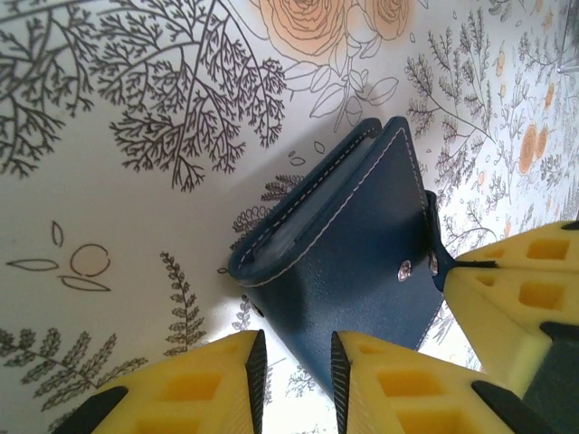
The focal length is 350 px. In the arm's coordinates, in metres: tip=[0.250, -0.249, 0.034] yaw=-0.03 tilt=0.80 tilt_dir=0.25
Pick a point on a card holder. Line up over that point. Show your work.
Card holder: at (336, 258)
Going straight down, the gripper lands at: (277, 333)
Gap right in the image ≈ 0.017 m
Gap up in the image ≈ 0.020 m
Image right, in the arm's axes = (cos(yaw), sin(yaw)) = (cos(-0.03), sin(-0.03)) = (1.000, -0.030)
Image up, in the arm's axes = (-sin(yaw), cos(yaw)) = (0.030, 1.000)
Move = gap right × image right + gap up × image up = 0.017 × (1.000, -0.030) + 0.020 × (0.030, 1.000) = (0.018, 0.019) m
Goal = tip + move = (0.250, -0.249) + (0.018, 0.019) = (0.268, -0.230) m
Length of the move = √(0.018² + 0.019²) = 0.026 m
Already lined up (within 0.02 m)? 0.026 ≥ 0.02, so no
